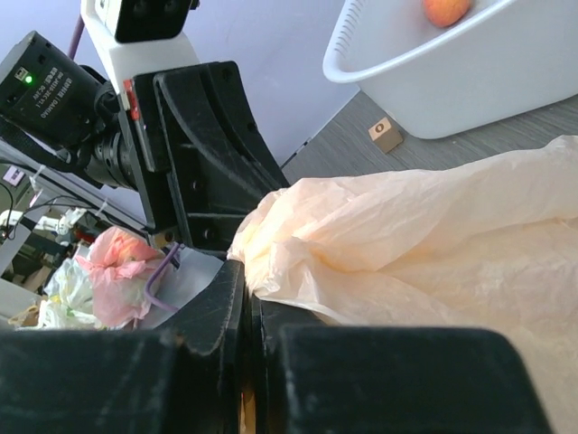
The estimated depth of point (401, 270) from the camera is 0.135 m.
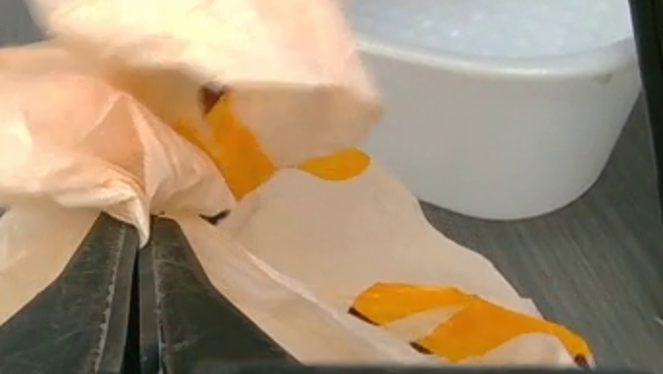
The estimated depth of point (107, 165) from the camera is 0.126 m.
